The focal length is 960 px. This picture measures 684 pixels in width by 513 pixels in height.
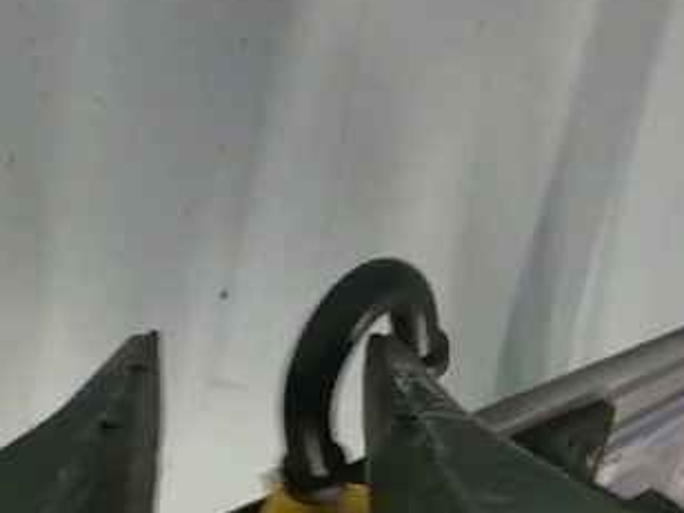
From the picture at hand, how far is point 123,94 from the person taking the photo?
0.926 ft

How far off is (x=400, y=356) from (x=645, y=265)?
1.618ft

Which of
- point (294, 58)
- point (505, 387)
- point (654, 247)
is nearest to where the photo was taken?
point (294, 58)

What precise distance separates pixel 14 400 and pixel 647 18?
0.359m

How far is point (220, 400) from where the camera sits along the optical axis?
1.195ft

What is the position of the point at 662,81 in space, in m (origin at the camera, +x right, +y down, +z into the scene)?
(0.171, -0.095, 0.524)

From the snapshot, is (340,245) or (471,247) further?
(471,247)

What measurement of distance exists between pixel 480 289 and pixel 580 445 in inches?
6.75

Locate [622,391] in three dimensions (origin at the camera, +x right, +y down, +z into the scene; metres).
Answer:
(0.178, 0.086, 0.628)

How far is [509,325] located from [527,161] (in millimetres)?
92

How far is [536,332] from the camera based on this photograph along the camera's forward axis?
1.717 ft

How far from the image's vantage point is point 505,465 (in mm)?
94

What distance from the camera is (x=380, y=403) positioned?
0.401 feet

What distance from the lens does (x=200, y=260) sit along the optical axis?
0.330 metres

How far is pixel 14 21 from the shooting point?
0.249 m

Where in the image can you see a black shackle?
(343, 338)

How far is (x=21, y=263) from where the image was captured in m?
0.278

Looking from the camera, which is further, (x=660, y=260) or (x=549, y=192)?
(x=660, y=260)
